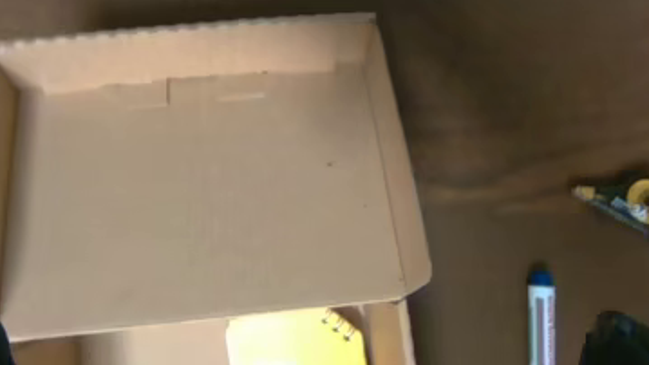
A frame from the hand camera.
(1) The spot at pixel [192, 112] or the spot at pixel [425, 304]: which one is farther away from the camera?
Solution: spot at pixel [425, 304]
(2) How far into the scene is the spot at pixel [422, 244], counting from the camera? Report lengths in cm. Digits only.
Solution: 27.9
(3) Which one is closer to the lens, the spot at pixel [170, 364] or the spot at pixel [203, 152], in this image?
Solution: spot at pixel [203, 152]
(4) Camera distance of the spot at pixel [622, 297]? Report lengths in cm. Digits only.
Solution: 40.2
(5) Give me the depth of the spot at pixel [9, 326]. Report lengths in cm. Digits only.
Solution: 26.8
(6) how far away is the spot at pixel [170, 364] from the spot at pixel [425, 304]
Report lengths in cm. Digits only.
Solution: 16.5
